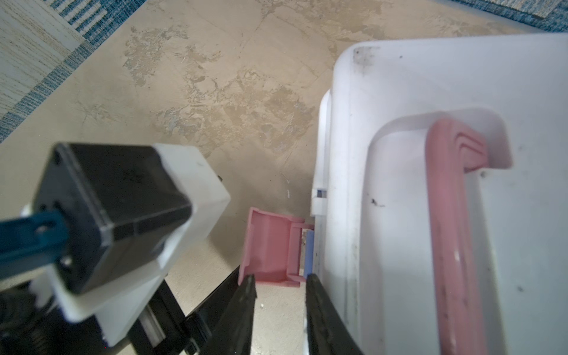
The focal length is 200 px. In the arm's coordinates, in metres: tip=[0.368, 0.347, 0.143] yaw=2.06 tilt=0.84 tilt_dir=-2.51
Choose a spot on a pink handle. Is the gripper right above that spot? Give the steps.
Pink handle: pixel (455, 215)
Spot straight below the gripper: (292, 276)
Gap right in the image ≈ 0.067 m
Gap up in the image ≈ 0.026 m
Image right, in the arm's axes = (cos(yaw), sin(yaw)) = (cos(2.06), sin(2.06)) = (-0.470, 0.883)
Image up, in the arm's axes = (-sin(yaw), cos(yaw)) = (-0.883, -0.470)
Move = gap right · image right + gap up · image up = 0.067 · (-0.470, 0.883) + 0.026 · (-0.883, -0.470) = (-0.054, 0.047) m
New position = tip + move = (0.368, 0.347) + (-0.054, 0.047) = (0.314, 0.394) m
Length of the move = √((-0.054)² + 0.047²) = 0.072 m
Lined up (within 0.02 m)? 0.072 ≥ 0.02, so no
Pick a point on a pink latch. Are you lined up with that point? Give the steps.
Pink latch: pixel (270, 245)
Spot straight below the gripper: (292, 276)
Gap right in the image ≈ -0.015 m
Gap up in the image ≈ 0.021 m
Image right, in the arm's axes = (cos(yaw), sin(yaw)) = (cos(2.06), sin(2.06)) = (-0.470, 0.883)
Image up, in the arm's axes = (-sin(yaw), cos(yaw)) = (-0.883, -0.470)
Move = gap right · image right + gap up · image up = -0.015 · (-0.470, 0.883) + 0.021 · (-0.883, -0.470) = (-0.011, -0.023) m
New position = tip + move = (0.368, 0.347) + (-0.011, -0.023) = (0.357, 0.324) m
Length of the move = √((-0.011)² + (-0.023)²) = 0.025 m
Lined up (within 0.02 m)? 0.025 ≥ 0.02, so no
